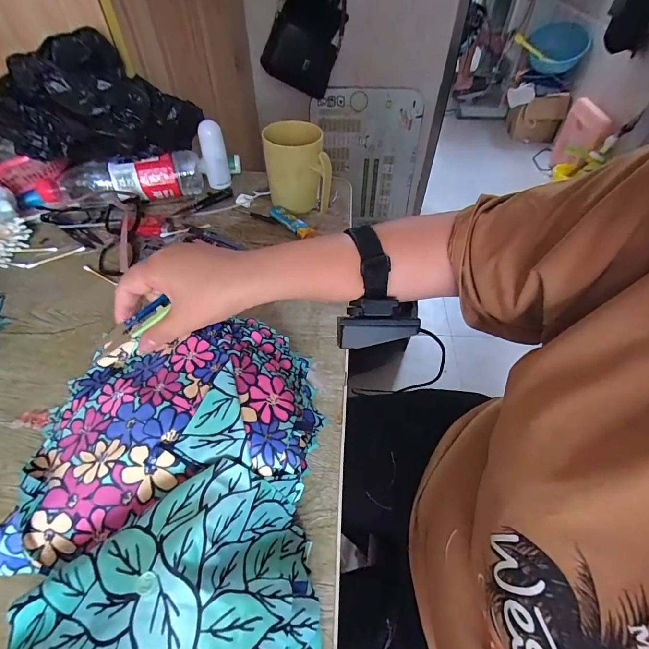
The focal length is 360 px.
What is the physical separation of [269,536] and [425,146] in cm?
146.2

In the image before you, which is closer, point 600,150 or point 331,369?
point 331,369

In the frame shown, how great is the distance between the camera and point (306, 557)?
27.4 centimetres

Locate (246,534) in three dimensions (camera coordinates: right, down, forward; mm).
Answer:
(-51, 139, 237)

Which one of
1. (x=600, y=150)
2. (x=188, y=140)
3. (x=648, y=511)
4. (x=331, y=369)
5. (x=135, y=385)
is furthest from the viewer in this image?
(x=600, y=150)

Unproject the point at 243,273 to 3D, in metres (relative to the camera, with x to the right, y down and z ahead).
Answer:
(-0.062, -0.039, 0.274)

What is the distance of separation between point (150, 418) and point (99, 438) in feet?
0.128

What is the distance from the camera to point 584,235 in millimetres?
198

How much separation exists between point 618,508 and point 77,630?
276 millimetres

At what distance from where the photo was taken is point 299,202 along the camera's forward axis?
0.558 metres

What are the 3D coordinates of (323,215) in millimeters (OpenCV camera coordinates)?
(-1, -169, 556)

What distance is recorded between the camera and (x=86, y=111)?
444mm

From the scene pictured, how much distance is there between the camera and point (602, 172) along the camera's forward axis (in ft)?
0.699

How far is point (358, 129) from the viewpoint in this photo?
1306mm

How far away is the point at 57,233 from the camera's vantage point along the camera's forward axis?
502 mm

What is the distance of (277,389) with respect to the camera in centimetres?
28.7

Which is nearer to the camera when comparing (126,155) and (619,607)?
(619,607)

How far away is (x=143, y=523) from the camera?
0.215m

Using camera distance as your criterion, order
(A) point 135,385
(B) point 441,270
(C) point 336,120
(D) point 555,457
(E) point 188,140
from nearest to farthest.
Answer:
(D) point 555,457, (A) point 135,385, (B) point 441,270, (E) point 188,140, (C) point 336,120

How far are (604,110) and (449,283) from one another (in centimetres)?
239.4

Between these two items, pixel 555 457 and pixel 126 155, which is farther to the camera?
pixel 126 155

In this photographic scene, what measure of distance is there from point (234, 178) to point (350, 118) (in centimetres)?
84.9

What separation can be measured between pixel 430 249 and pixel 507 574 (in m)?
0.236
